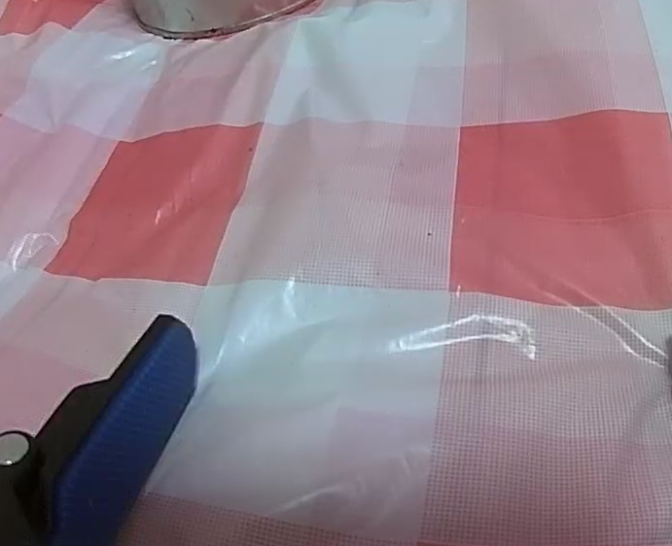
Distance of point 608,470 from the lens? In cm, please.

about 9.8 centimetres

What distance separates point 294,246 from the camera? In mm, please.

about 142 millimetres

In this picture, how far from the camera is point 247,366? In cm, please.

about 12.7 centimetres

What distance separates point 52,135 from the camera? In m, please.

about 0.191 metres

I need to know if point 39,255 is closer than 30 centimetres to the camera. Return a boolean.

true

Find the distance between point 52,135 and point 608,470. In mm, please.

about 194 millimetres

